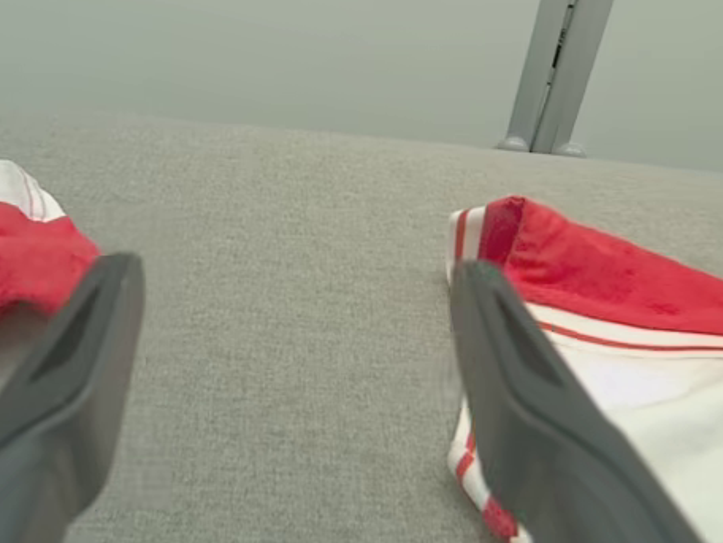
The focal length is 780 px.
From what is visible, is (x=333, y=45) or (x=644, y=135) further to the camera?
(x=644, y=135)

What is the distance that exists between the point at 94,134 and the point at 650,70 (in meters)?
0.647

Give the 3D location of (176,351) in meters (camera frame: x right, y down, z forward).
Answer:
(-0.072, 0.032, 0.299)

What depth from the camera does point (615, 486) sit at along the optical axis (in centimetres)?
7.9

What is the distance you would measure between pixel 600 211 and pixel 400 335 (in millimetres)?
185

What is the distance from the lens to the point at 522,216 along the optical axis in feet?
1.062

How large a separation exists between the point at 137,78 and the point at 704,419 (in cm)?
71.9

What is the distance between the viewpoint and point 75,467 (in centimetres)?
7.9

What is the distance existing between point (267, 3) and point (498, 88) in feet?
0.896

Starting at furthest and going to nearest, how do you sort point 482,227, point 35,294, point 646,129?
point 646,129
point 482,227
point 35,294

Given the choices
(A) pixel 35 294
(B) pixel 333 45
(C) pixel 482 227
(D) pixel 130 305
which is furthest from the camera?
(B) pixel 333 45

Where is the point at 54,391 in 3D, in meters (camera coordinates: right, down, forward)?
(-0.032, 0.013, 0.078)

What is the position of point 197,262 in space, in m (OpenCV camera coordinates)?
(-0.075, -0.004, 0.350)

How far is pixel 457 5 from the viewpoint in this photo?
0.826m

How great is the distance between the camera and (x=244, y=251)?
0.363 meters

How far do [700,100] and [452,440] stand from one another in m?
0.749

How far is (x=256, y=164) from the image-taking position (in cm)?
45.4

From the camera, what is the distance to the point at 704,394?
28.6 cm

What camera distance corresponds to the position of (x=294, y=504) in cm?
25.3

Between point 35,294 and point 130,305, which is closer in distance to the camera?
point 130,305

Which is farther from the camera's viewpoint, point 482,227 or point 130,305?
point 482,227

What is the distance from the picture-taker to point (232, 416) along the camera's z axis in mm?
277

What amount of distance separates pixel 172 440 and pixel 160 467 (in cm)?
1.2
